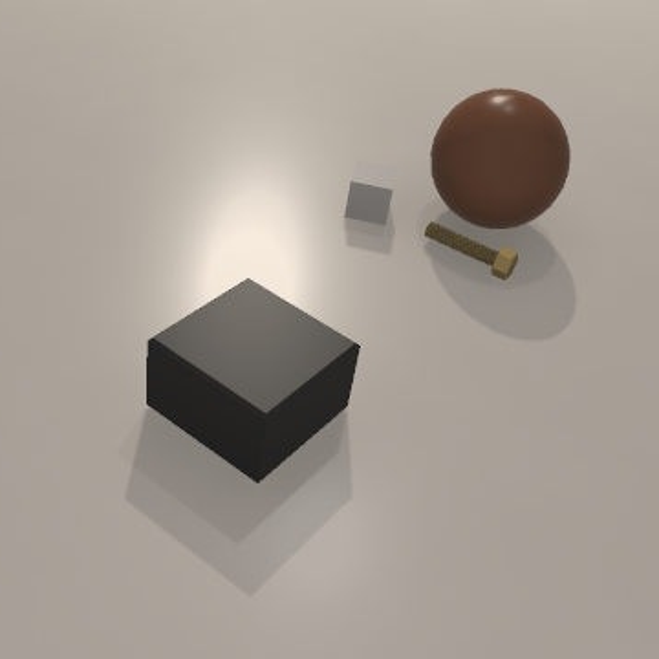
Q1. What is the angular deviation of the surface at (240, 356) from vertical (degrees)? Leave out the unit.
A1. 90

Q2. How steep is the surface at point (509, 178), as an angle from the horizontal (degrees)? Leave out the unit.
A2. 75

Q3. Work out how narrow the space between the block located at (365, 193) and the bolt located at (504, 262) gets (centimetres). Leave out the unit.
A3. 2

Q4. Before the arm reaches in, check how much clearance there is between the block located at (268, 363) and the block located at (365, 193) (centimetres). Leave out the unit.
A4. 11

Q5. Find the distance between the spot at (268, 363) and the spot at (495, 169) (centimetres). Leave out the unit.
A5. 16

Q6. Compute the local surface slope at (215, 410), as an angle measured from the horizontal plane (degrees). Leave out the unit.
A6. 90

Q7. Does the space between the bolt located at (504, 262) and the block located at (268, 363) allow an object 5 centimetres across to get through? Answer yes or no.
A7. yes

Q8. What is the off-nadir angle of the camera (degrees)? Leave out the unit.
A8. 50

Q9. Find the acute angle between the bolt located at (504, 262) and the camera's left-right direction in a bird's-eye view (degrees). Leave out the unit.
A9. 32

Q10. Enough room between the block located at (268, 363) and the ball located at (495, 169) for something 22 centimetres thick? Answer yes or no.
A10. no

